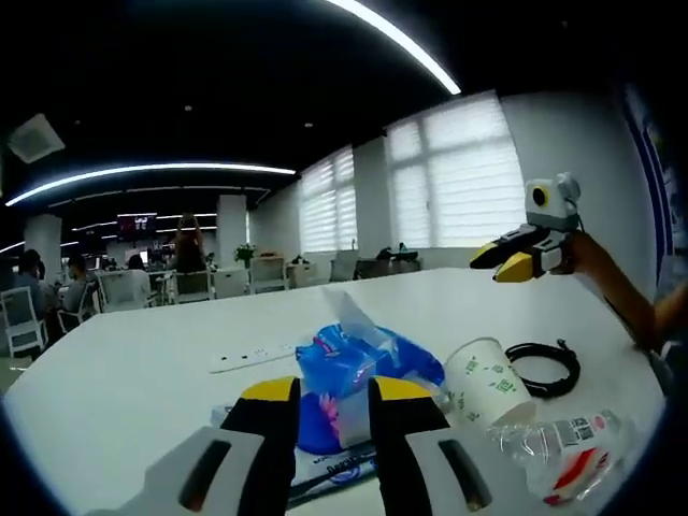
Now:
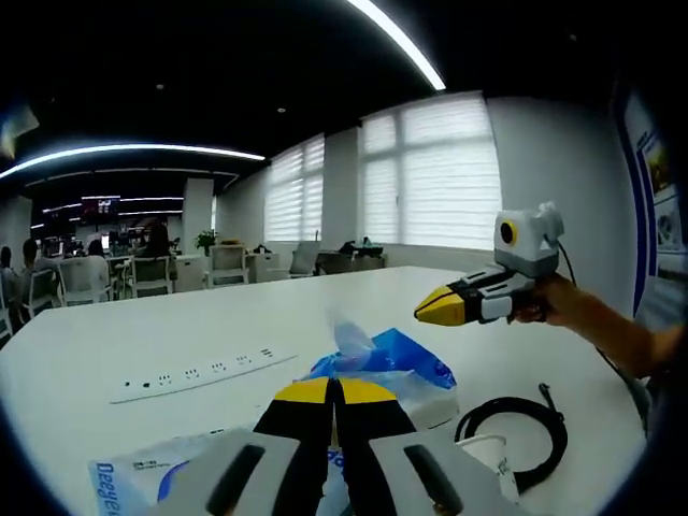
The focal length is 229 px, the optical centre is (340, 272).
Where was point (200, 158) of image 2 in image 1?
[230, 175]
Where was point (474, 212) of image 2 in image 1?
[501, 211]
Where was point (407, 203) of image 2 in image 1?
[438, 207]
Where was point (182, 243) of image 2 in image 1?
[218, 258]
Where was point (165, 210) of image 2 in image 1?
[199, 226]
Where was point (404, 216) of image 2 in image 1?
[436, 220]
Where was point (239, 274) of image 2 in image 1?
[280, 284]
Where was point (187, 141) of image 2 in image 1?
[217, 159]
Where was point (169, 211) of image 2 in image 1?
[203, 227]
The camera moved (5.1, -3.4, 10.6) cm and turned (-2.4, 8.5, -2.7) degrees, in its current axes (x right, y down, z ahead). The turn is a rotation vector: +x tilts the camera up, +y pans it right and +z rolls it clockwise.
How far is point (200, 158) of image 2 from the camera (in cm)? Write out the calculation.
In image 1: (230, 175)
Lens distortion: too large to triangulate
Estimated depth ≈ 356.6 cm
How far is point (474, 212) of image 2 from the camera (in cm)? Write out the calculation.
In image 1: (501, 211)
Lens distortion: too large to triangulate
Estimated depth ≈ 185.3 cm
